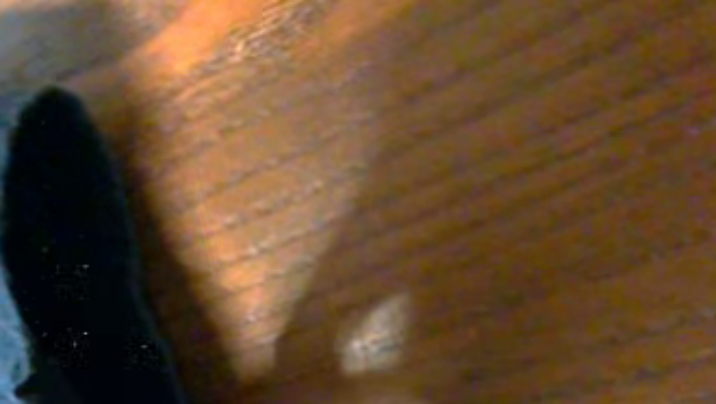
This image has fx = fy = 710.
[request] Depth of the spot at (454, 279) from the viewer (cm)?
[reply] Looks like 8.7 cm.
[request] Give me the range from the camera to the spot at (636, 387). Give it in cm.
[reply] Around 8.1 cm.
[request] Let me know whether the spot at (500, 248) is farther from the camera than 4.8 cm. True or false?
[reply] true
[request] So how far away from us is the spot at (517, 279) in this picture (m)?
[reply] 0.083 m or so.
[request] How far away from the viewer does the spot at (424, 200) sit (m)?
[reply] The camera is 0.086 m from the spot at (424, 200).
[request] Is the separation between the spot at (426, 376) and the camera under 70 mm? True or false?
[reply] false
